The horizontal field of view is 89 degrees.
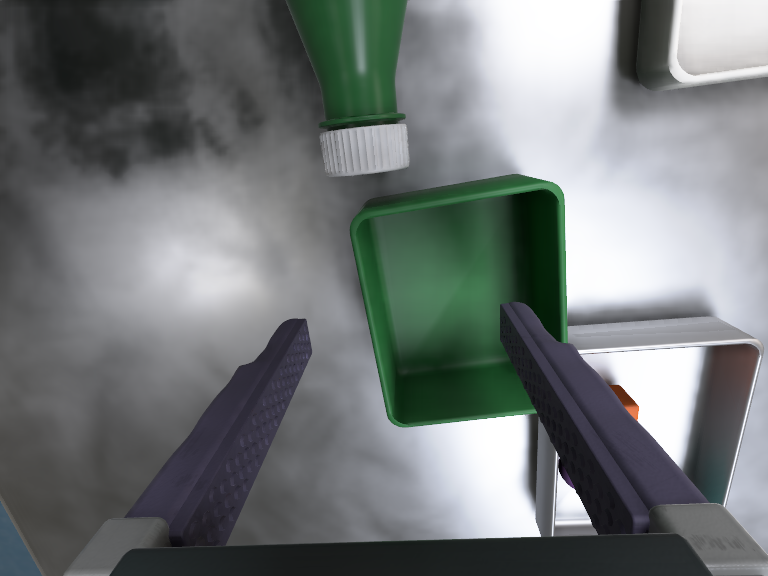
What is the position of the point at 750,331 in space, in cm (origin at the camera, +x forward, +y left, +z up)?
(20.2, -18.8, -2.2)

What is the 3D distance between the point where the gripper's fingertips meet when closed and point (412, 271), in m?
0.039

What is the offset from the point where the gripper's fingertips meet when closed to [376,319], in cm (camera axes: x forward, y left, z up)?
(0.1, 1.1, 0.4)

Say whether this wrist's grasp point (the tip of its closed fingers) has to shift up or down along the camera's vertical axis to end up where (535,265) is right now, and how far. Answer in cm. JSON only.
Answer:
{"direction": "up", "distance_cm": 2.8}

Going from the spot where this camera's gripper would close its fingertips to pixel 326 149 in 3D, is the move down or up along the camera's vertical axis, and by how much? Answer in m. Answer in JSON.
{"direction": "up", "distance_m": 0.069}

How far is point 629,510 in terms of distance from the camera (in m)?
0.069

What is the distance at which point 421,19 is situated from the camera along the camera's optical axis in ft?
0.534

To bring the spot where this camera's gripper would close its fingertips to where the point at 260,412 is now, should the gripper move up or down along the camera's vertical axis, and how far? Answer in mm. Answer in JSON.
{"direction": "down", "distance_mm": 18}

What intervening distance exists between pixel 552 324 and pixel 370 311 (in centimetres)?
7.9

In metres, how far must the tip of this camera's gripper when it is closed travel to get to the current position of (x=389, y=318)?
0.038

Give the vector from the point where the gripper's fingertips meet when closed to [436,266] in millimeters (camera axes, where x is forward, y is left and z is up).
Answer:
(28, -18, 28)

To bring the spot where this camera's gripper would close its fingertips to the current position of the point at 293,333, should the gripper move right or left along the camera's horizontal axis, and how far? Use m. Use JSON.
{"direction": "left", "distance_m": 0.043}

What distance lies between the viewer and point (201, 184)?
0.190 m

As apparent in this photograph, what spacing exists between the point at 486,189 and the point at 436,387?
0.340 feet

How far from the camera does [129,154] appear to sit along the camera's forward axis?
187 mm

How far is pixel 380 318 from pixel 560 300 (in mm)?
77

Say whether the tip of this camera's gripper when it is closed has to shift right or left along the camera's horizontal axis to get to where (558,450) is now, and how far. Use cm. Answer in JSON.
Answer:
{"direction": "right", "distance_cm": 3.8}

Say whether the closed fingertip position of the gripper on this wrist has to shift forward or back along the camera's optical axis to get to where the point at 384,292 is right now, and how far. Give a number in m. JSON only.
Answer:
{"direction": "forward", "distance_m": 0.033}

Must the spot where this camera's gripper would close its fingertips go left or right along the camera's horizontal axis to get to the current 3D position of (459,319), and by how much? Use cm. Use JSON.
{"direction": "right", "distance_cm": 3.1}

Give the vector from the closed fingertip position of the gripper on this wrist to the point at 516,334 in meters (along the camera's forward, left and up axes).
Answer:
(-0.030, -0.038, 0.001)
